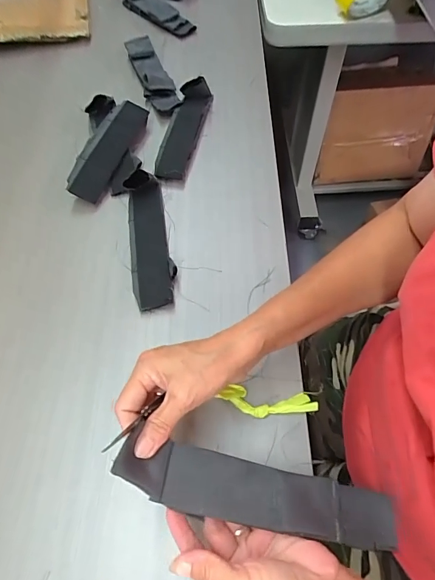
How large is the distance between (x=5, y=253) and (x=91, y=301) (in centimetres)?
15.5

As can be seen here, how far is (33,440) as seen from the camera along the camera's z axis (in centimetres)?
44.6

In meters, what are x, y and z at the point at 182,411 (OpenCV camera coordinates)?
(-0.027, 0.094, 0.289)

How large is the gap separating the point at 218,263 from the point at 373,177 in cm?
106.6

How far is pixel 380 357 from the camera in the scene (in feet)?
1.264

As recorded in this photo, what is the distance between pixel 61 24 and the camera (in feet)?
2.356

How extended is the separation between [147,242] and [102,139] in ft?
0.595

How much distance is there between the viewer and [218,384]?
29.6 centimetres

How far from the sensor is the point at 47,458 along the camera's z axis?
0.441m

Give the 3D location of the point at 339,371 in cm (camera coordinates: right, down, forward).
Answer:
(15.3, 10.2, 47.2)

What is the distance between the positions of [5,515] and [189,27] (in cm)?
81.3

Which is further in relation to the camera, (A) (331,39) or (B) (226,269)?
(A) (331,39)

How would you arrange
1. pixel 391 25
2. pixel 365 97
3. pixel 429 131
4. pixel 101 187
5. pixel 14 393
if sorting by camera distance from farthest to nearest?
pixel 429 131
pixel 365 97
pixel 391 25
pixel 101 187
pixel 14 393

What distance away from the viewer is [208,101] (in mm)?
604

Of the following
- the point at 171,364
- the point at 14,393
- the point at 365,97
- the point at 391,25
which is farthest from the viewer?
the point at 365,97

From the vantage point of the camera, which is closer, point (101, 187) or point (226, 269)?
point (226, 269)

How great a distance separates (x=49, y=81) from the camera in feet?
2.160

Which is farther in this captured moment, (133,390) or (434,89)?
(434,89)

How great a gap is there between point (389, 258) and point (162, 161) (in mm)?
340

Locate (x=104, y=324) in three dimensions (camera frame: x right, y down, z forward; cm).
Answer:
(-14.0, 4.3, 46.7)

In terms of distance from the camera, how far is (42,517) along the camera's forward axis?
0.412 metres

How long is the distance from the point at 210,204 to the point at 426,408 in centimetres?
38.0

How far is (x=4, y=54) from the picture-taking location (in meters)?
0.685
